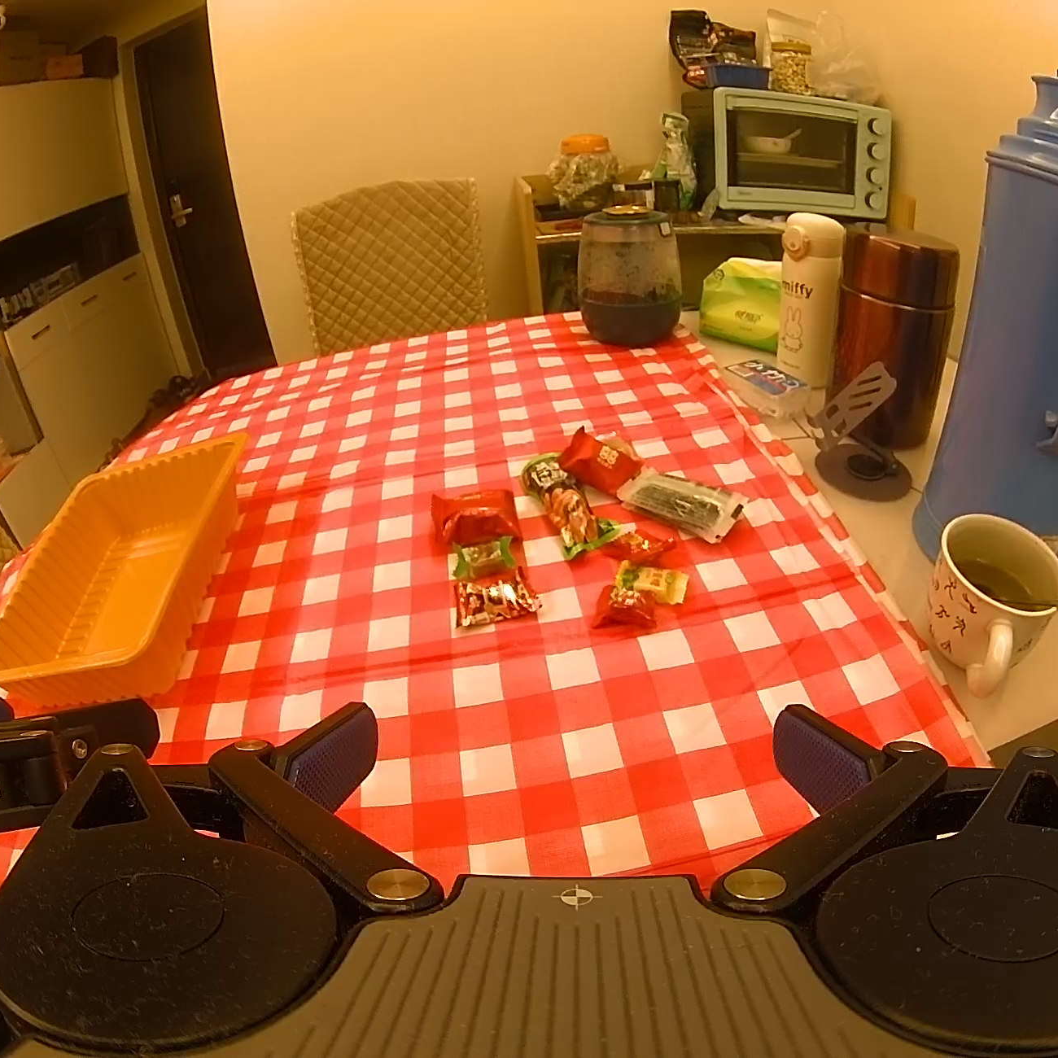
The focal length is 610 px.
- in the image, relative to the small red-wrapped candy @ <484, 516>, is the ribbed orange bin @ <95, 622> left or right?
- left
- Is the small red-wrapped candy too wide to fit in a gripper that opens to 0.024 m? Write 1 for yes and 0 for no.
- 1
